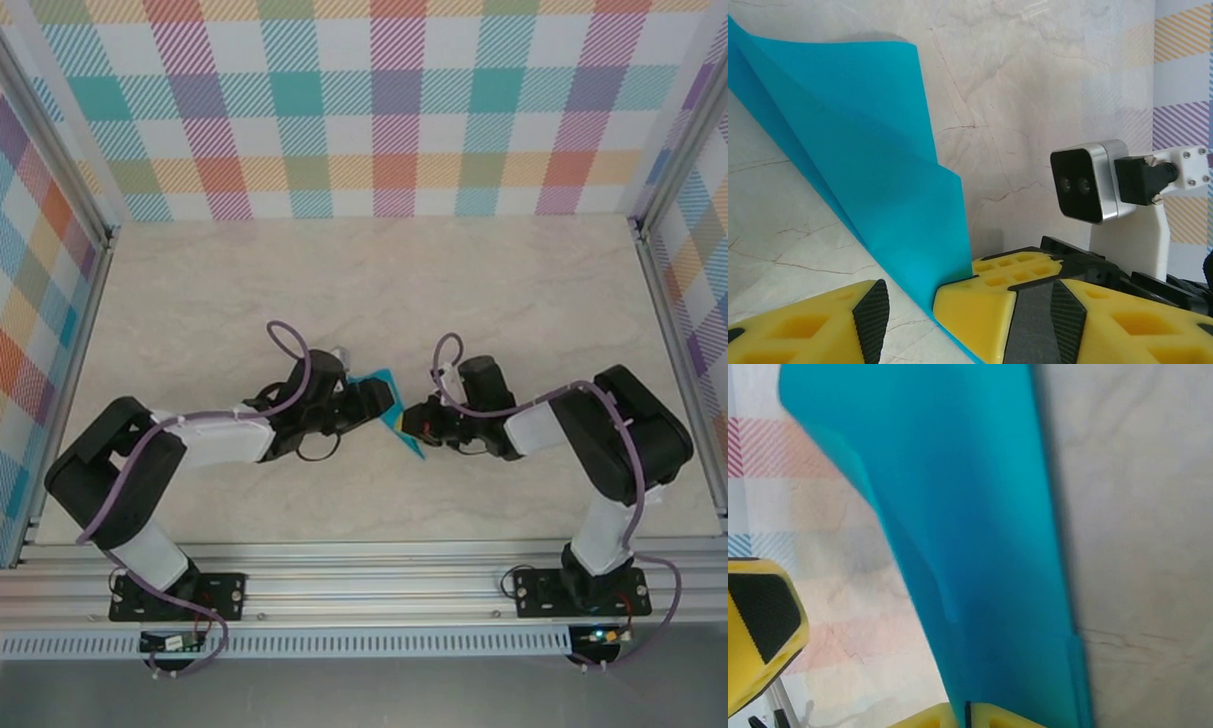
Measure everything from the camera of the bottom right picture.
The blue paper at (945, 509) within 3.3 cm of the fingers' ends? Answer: No.
